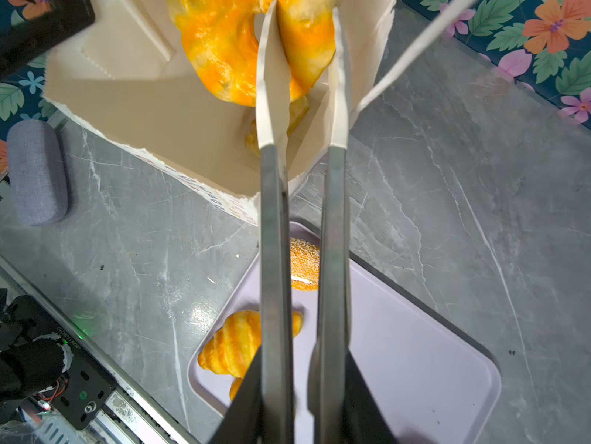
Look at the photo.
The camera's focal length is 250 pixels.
Please report the distance between the lens and the surface at [197, 376].
The depth of the surface at [197, 376] is 0.372 metres.
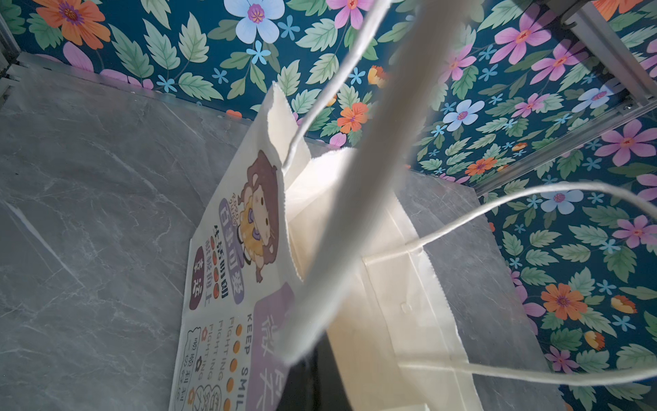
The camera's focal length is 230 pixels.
Please report the distance between the lens and the surface at [415, 256].
The depth of the surface at [415, 256] is 0.207 metres.
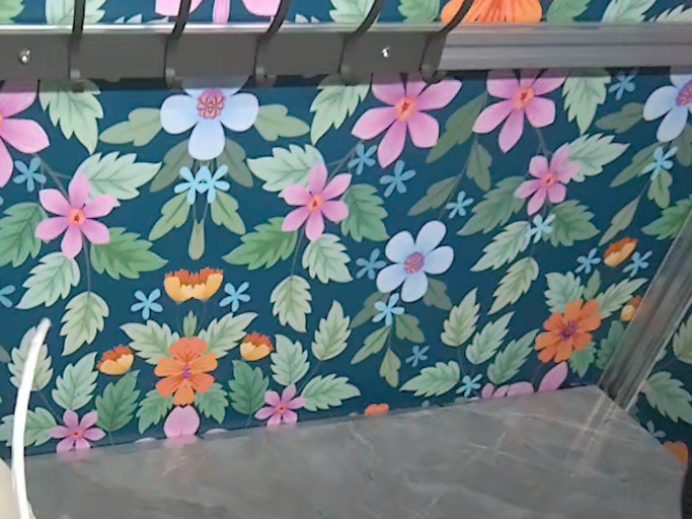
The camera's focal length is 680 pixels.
Please report the distance between the lens and the surface at [21, 177].
The depth of the surface at [21, 177] is 0.552 metres.
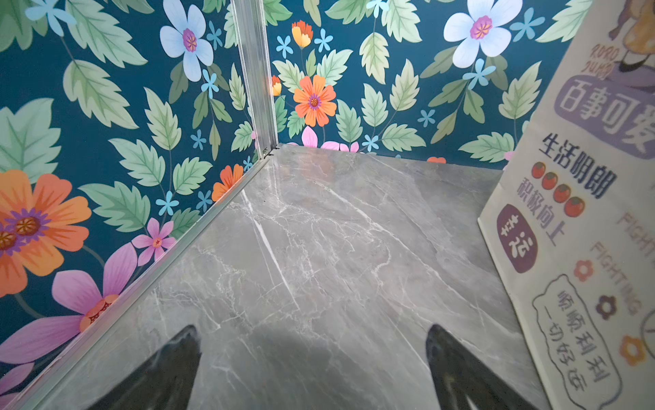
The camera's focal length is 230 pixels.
Please report the distance between the lens and the surface at [268, 31].
The depth of the surface at [268, 31] is 0.405 metres.
